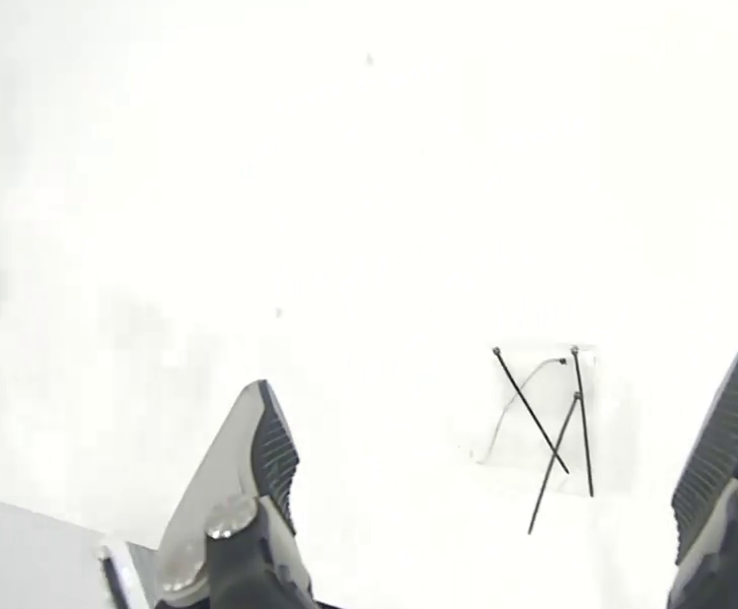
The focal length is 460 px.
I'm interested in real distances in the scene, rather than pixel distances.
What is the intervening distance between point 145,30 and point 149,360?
28.1 centimetres

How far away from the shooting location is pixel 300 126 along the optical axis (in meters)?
0.40

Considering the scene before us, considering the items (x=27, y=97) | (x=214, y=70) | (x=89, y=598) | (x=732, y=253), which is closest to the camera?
(x=732, y=253)

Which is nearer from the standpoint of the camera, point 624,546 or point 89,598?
point 624,546

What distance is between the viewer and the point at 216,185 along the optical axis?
430 millimetres

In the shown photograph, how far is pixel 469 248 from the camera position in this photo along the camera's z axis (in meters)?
0.32

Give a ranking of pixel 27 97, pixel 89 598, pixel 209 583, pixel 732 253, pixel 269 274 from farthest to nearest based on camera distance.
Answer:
1. pixel 89 598
2. pixel 27 97
3. pixel 269 274
4. pixel 732 253
5. pixel 209 583

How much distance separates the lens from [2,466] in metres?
0.50

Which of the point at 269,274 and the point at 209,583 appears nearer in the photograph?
the point at 209,583

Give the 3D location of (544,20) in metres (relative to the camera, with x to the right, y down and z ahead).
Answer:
(0.125, -0.198, 0.314)

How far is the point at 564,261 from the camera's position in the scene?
0.956 feet

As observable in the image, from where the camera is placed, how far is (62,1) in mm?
520

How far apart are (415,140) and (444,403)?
0.644ft

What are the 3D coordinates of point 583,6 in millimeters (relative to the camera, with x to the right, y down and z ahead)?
(148, -204, 302)

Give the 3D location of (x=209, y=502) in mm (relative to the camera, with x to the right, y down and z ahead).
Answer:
(-29, 39, 96)

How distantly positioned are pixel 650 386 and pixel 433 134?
0.24 metres

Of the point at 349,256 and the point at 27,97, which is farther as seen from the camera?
the point at 27,97

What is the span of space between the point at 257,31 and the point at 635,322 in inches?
14.79

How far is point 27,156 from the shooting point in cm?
52.1

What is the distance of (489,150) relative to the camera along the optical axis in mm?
325

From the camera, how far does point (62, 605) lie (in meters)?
1.40

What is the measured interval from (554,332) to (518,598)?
0.19 m

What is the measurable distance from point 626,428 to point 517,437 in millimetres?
75
